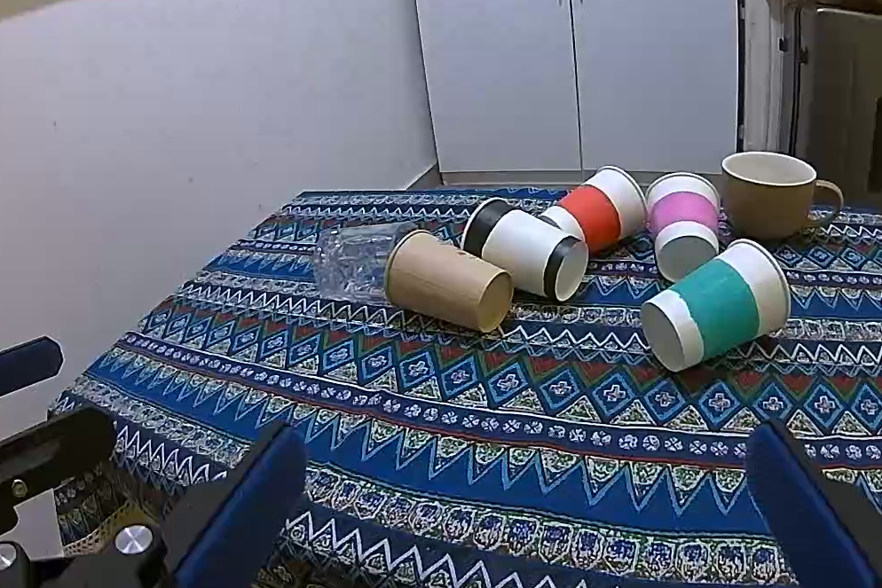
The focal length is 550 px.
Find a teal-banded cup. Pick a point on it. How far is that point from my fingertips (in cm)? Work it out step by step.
Where the fingertips would meet: at (525, 428), depth ≈ 12.9 cm
Teal-banded cup: at (715, 304), depth ≈ 33.9 cm
Ahead = object depth - fingertip depth = 33.9 - 12.9 = 21.0 cm
Right of the fingertips ≈ 12.5 cm
Down from the fingertips ≈ -1.9 cm
Total distance = sqrt(ahead^2 + right^2 + down^2) = sqrt(21.0^2 + 12.5^2 + (-1.9)^2) = 24.5 cm
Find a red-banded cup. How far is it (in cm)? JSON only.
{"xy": [597, 208], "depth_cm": 48.5}
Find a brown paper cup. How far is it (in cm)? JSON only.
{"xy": [445, 280], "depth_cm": 40.9}
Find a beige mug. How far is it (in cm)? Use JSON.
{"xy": [773, 194], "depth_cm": 46.7}
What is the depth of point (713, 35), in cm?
140.2
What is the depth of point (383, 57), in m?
1.47
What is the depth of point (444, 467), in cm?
31.3
